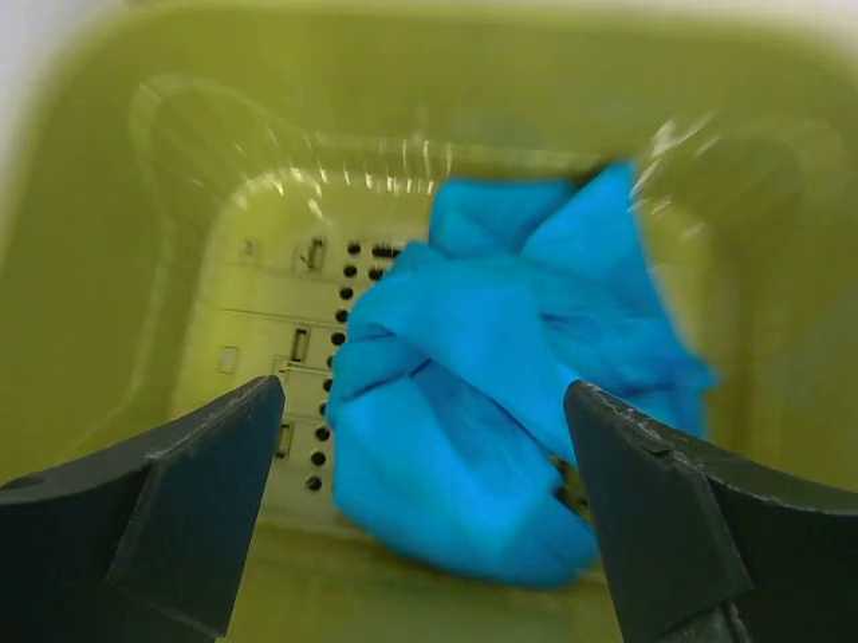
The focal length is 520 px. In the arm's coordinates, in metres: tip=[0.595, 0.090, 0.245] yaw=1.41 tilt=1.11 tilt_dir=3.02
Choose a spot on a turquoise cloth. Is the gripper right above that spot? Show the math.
Turquoise cloth: at (528, 298)
Going straight down, the gripper lands at: (441, 420)
Gap right in the picture: about 0.043 m
Gap up in the picture: about 0.060 m
Picture right, in the arm's axes = (cos(yaw), sin(yaw)) = (cos(1.41), sin(1.41)) = (0.160, 0.987)
Picture up, in the arm's axes = (-sin(yaw), cos(yaw)) = (-0.987, 0.160)
Move = gap right * picture right + gap up * picture up = 0.043 * (0.160, 0.987) + 0.060 * (-0.987, 0.160) = (-0.052, 0.052) m
New position = tip + move = (0.595, 0.090) + (-0.052, 0.052) = (0.543, 0.142) m
Length of the move = sqrt((-0.052)^2 + 0.052^2) = 0.074 m
Lined up (within 0.02 m)? 0.074 >= 0.02, so no
